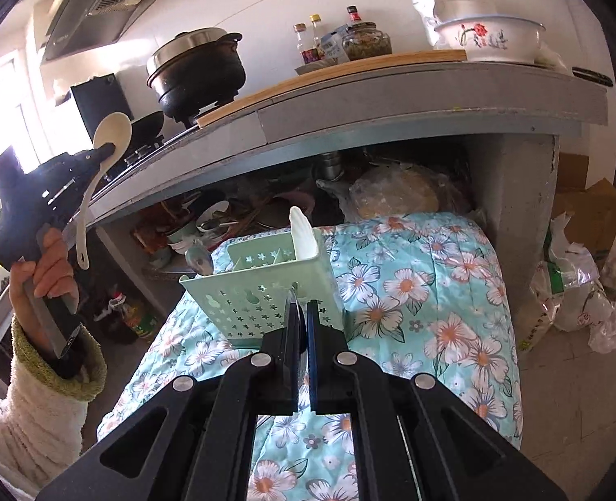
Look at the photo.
Q1. From the camera, how far is the floral cloth at <418, 289> (centimeters)? Roughly is fine.
A1. 33 centimetres

Q2. What's the distance to the mint-green utensil holder at <259, 294> from the camera position (centimeters)? Roughly is fine.
A2. 28 centimetres

Q3. Which has the larger distance to the camera, the spot at pixel <330, 227> or the white scalloped spoon at <303, 234>?
A3. The spot at pixel <330, 227>

Q4. Tell me which of the spot at pixel <404, 393> and the kitchen counter at <385, 114> is more distant from the lens.
A4. The kitchen counter at <385, 114>

Q5. Is the spot at pixel <259, 213> or the spot at pixel <206, 188> the nearer one?
A5. The spot at pixel <259, 213>

Q6. The floral cloth at <418, 289> is how far from the mint-green utensil holder at <259, 294> (centimeters)? Roughly is fine.
A6. 22 centimetres

Q7. Of the spot at pixel <126, 139> and the spot at pixel <262, 332>, which has the smaller depth?
A7. The spot at pixel <126, 139>

